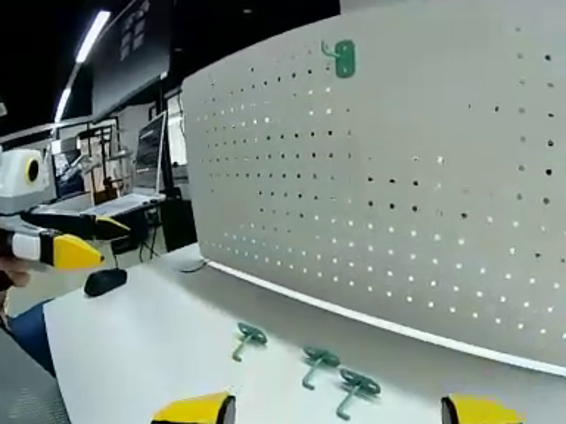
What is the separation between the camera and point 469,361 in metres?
0.257

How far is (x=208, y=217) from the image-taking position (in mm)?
575

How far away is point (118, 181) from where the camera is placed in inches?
172.69

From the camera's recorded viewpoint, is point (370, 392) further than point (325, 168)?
No

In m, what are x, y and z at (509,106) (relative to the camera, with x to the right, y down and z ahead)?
(0.187, -0.099, 0.205)

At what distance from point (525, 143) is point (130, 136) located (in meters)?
5.661

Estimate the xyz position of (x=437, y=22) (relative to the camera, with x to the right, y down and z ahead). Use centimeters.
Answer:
(13.5, -18.8, 23.1)

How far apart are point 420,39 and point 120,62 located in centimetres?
92.4

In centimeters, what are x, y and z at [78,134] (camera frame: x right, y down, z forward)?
(-376.9, -151.6, 469.9)

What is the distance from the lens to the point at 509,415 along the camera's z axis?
0.058 m

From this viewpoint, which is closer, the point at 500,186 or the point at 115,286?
the point at 500,186

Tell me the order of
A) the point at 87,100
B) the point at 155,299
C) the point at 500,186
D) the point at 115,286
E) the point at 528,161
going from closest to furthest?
the point at 528,161
the point at 500,186
the point at 155,299
the point at 115,286
the point at 87,100

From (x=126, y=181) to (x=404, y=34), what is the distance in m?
4.912

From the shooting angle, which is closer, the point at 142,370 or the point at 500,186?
the point at 500,186

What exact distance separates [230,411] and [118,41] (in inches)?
43.66

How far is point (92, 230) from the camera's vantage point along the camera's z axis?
1.033 feet

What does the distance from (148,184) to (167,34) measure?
46.7 cm

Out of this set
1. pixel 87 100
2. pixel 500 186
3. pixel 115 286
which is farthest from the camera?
pixel 87 100

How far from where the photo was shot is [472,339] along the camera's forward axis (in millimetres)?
267

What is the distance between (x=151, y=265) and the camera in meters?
0.653

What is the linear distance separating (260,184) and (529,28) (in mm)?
387

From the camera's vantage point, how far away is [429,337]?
0.304 meters

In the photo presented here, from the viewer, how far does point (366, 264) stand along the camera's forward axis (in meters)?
0.349
